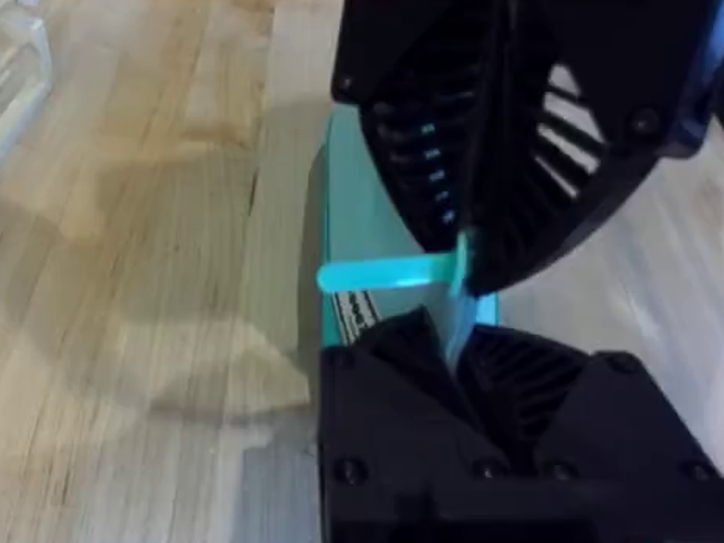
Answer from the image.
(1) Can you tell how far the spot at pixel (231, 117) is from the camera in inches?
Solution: 13.0 inches.
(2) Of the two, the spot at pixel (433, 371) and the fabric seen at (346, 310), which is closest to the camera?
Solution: The spot at pixel (433, 371).
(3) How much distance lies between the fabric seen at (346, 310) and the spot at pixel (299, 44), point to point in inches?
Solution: 9.5 inches.
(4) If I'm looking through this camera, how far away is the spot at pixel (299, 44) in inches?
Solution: 15.1 inches.
